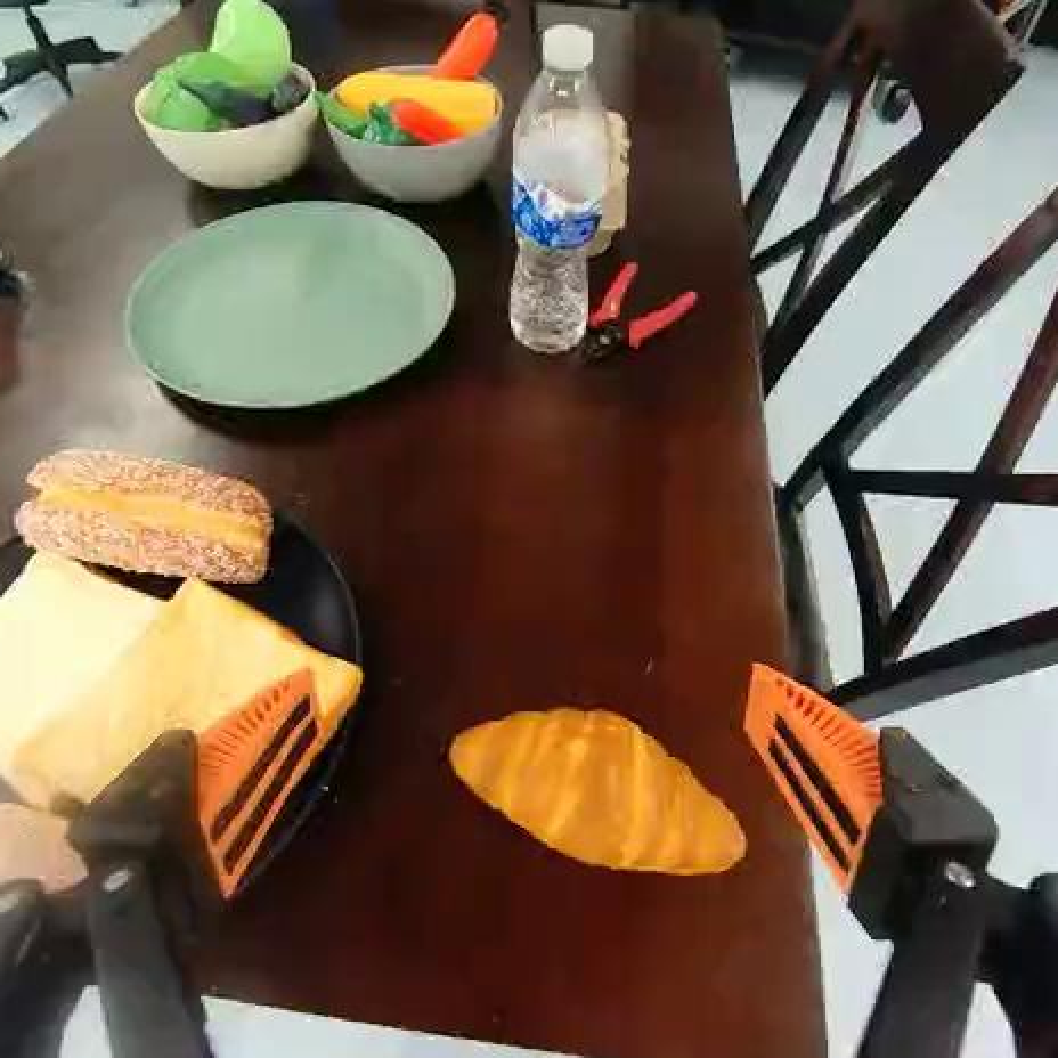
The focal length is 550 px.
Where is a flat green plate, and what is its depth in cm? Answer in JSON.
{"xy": [290, 304], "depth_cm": 44.6}
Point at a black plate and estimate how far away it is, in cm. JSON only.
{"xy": [331, 612], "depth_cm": 30.8}
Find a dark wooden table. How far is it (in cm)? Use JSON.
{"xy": [532, 550], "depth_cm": 34.7}
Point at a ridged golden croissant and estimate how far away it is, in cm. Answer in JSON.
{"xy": [596, 790], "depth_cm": 23.8}
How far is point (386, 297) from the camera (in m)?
0.449
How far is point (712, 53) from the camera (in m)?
0.728
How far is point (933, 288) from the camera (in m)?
1.628
